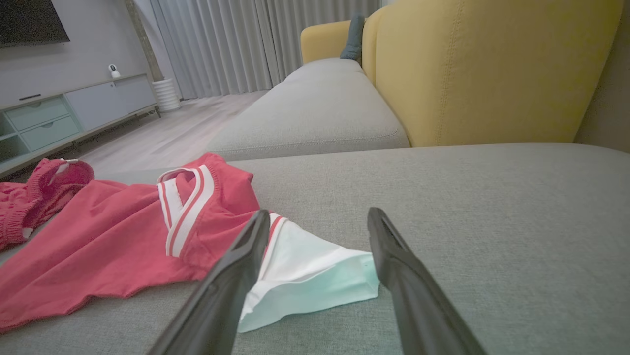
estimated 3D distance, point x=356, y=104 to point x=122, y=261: 682 mm.
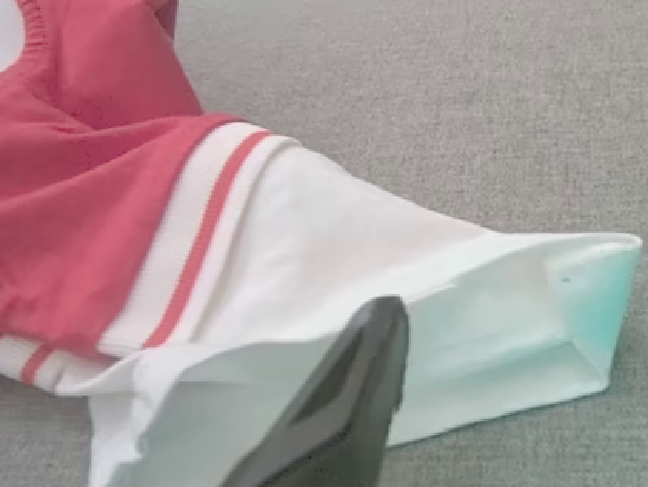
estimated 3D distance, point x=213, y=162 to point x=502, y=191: 71 mm.
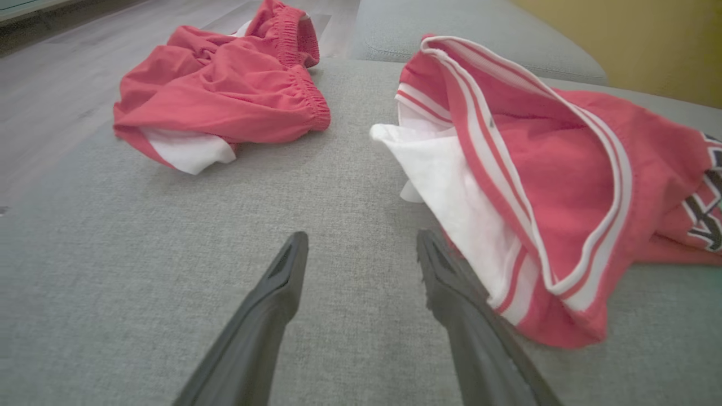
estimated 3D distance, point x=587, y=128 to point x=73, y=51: 2095 mm.
